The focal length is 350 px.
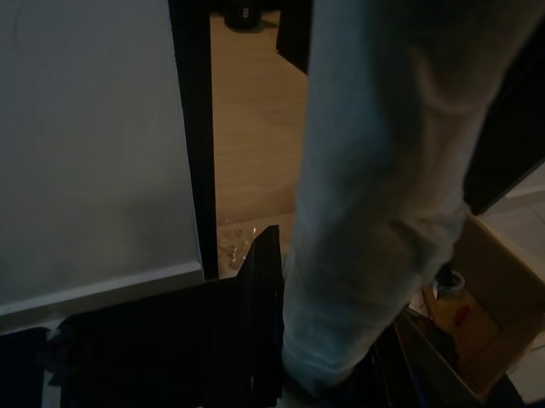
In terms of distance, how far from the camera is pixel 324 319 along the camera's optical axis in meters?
0.062

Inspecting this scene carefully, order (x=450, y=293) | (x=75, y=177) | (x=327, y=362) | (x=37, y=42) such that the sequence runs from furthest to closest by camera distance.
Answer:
(x=450, y=293) → (x=75, y=177) → (x=37, y=42) → (x=327, y=362)

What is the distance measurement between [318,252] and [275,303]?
0.020 meters

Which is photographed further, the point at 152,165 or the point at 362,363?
the point at 152,165

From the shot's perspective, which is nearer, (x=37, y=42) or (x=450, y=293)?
(x=37, y=42)

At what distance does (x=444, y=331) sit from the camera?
742 mm

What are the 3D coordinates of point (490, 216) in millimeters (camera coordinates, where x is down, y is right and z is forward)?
(43, 658, 1041)

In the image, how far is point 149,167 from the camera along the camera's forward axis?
1.533 feet

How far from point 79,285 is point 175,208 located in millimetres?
265

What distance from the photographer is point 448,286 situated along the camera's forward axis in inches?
31.95

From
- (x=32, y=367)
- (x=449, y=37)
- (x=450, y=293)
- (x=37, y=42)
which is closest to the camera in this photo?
(x=449, y=37)

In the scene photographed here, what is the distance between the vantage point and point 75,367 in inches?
25.60

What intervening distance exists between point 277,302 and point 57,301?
0.719 meters

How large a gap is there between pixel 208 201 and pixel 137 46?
0.272 meters

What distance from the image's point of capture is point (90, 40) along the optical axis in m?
0.322

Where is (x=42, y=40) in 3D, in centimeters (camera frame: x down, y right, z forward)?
(-14.4, -20.5, 30.9)

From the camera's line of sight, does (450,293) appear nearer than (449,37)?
No

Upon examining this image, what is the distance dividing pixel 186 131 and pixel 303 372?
40.6 centimetres

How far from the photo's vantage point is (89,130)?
1.298 ft

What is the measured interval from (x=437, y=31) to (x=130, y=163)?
0.459m

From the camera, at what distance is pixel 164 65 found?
363 millimetres

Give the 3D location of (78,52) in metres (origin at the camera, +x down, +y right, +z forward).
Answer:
(-0.141, -0.182, 0.326)

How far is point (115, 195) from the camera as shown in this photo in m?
0.487
